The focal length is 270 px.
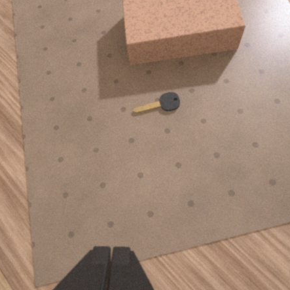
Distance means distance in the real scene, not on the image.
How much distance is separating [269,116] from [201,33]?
0.377 ft

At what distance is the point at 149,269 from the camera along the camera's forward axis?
0.820ft

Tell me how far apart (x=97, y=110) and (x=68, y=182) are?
8.9cm

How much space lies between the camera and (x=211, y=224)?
259 mm

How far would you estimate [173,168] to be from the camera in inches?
11.10

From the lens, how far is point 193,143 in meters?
0.290

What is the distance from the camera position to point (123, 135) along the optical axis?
11.83 inches

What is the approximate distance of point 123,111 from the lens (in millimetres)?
312

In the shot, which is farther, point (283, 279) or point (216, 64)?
point (216, 64)

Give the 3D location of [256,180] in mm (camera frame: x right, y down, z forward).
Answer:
(108, 34, 271)

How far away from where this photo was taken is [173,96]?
1.014ft

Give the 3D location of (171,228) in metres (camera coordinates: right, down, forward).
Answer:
(0.025, 0.079, 0.261)

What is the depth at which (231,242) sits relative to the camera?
0.253 m

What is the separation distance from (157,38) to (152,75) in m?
0.042

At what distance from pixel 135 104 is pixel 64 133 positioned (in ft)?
0.289

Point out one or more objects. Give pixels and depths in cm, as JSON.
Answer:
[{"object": "key", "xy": [162, 103], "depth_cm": 30.7}, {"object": "box", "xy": [180, 21], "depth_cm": 30.5}]
